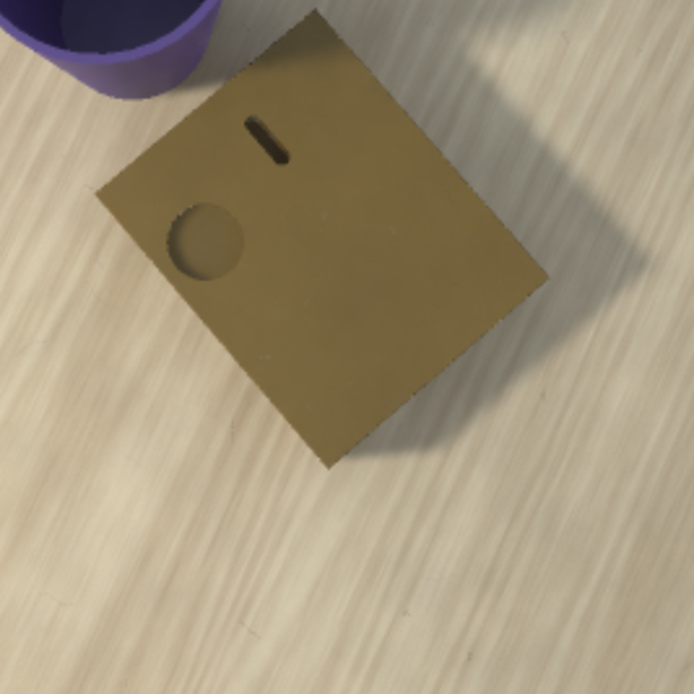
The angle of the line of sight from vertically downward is 5 degrees.
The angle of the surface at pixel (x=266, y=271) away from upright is 90 degrees.
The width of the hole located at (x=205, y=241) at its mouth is 28 millimetres.
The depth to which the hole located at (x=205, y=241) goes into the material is 4 millimetres.
